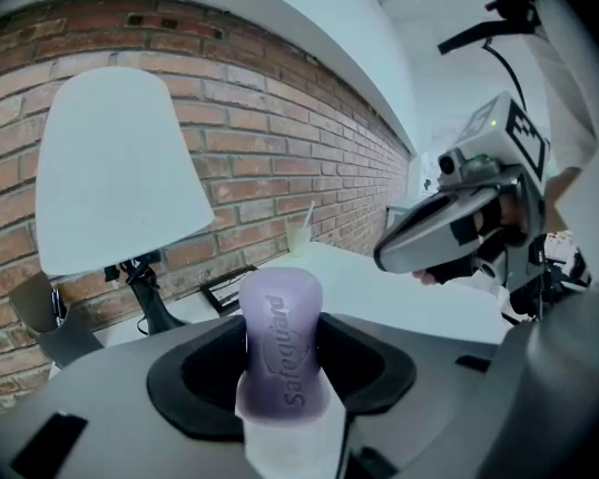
1. Can you see the pale cup?
Yes.
